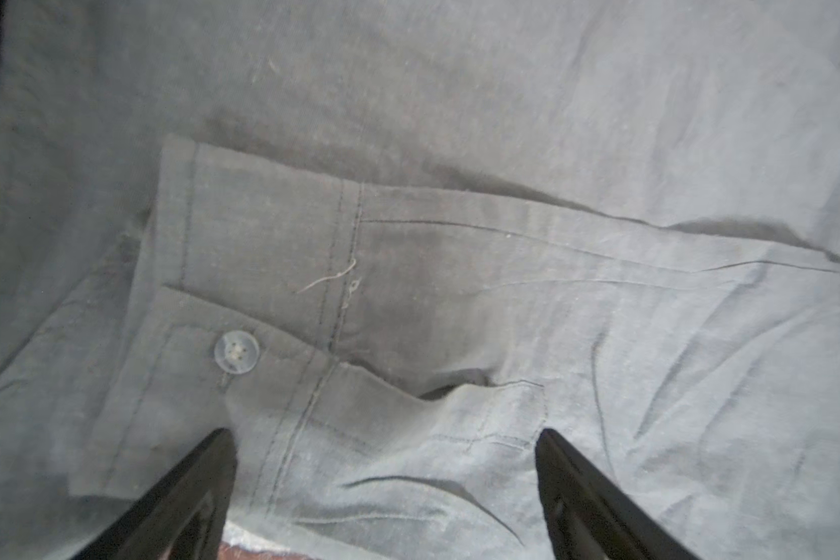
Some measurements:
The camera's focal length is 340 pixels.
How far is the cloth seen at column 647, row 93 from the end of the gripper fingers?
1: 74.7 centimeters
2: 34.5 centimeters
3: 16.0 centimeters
3
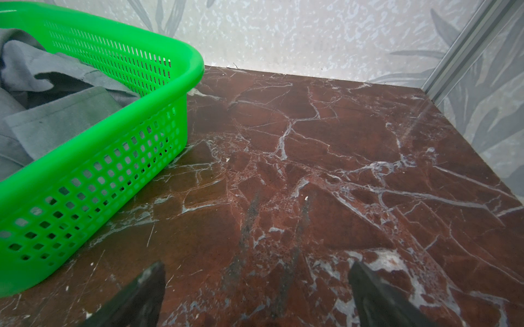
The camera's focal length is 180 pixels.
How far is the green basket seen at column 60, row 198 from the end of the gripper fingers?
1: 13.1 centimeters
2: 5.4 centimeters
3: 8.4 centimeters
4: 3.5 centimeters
1
